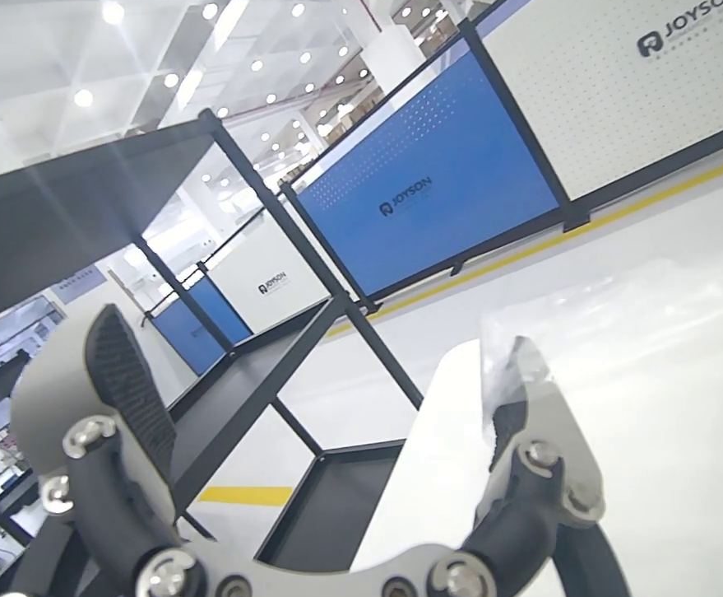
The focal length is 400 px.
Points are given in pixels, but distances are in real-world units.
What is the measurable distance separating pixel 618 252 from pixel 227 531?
6.637 feet

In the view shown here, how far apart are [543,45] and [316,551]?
7.362ft

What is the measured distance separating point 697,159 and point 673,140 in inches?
5.82

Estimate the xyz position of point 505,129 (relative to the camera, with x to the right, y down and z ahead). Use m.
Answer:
(0.743, -0.877, 2.155)

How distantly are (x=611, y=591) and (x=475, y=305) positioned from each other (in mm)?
2136

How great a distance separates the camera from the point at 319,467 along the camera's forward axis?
2.948 ft

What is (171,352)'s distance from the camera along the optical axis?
3.791m

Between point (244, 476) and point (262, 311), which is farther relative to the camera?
point (262, 311)

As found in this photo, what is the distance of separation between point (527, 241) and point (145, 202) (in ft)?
7.509

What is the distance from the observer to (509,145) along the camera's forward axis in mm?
2185

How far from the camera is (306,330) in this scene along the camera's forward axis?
565 millimetres

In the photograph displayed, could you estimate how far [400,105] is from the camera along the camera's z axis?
225.7cm

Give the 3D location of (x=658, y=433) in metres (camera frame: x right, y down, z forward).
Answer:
(0.188, 0.085, 0.255)

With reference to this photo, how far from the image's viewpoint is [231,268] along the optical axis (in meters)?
3.292

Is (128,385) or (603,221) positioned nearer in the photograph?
(128,385)

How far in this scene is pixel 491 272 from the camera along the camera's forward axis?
2.405 meters

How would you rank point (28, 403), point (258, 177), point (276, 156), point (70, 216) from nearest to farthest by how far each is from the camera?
point (28, 403)
point (70, 216)
point (258, 177)
point (276, 156)

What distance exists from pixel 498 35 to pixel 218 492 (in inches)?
102.79

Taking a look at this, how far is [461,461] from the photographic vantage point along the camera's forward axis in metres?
0.328

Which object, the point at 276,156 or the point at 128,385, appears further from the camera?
the point at 276,156

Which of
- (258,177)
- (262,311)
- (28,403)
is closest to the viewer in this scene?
(28,403)

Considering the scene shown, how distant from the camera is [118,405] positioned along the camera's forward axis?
88 mm

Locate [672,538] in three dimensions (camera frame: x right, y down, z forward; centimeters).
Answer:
(15.9, 12.2, 19.9)
